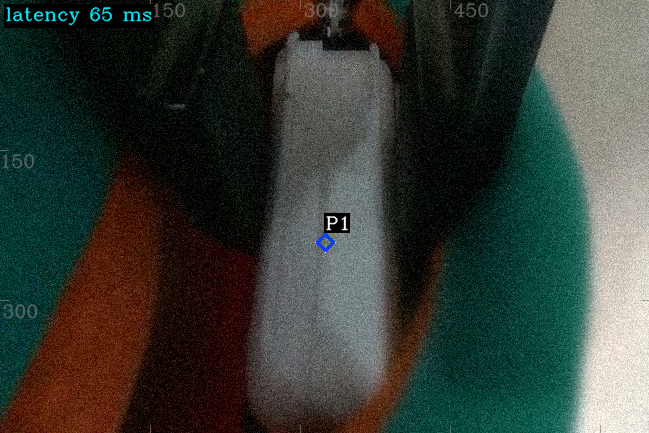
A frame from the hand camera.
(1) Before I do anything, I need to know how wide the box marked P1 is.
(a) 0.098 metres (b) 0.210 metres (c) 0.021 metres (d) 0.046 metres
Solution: (c)
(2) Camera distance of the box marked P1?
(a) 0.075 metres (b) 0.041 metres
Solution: (a)
